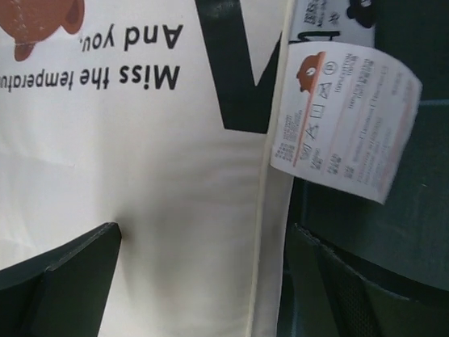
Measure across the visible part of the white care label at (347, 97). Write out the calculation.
True span: about 4.6 cm
Edge pixels: (321, 184), (363, 46)
Span in the image = sqrt((363 - 321)^2 + (184 - 46)^2) = 144 px
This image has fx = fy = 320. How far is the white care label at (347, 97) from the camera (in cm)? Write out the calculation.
Distance from the camera = focal length * true span / span in the image = 320 * 4.6 / 144 = 10.2 cm
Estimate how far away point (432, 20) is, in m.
0.157
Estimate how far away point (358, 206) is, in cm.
18.7
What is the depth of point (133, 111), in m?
0.140
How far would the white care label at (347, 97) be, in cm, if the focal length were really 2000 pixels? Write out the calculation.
Distance from the camera = focal length * true span / span in the image = 2000 * 4.6 / 144 = 63.9 cm
